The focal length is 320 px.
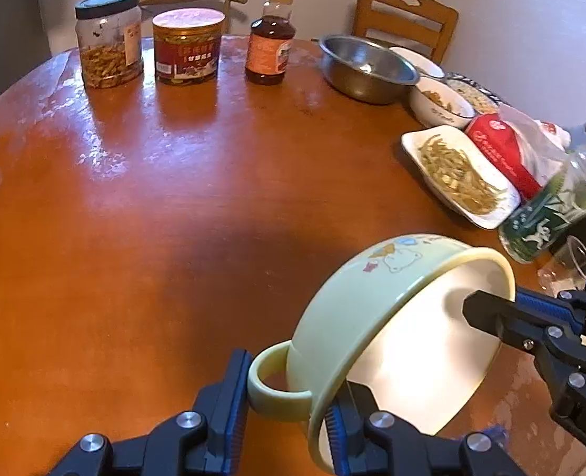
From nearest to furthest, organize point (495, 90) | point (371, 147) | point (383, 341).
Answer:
1. point (383, 341)
2. point (371, 147)
3. point (495, 90)

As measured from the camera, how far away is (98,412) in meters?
0.177

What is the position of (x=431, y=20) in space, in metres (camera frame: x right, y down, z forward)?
(0.530, -0.857, 0.959)

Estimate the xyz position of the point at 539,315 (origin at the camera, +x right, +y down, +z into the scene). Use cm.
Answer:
(10.6, 3.0, 10.7)

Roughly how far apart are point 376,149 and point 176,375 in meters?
0.350

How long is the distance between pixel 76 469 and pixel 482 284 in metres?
0.168

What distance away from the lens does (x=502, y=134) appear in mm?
390

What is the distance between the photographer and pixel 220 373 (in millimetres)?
216

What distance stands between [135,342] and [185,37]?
1.198 feet

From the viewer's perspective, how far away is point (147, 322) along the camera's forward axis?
0.736ft

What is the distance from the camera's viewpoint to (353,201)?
34.0 cm

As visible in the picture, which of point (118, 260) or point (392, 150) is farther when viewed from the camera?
point (392, 150)

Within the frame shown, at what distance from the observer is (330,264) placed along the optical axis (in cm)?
29.0

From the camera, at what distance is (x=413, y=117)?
48.5 centimetres

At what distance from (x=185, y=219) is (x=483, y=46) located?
3.915 ft

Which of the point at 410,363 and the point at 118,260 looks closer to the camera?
the point at 410,363

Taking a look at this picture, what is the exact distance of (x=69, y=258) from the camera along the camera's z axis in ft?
0.774
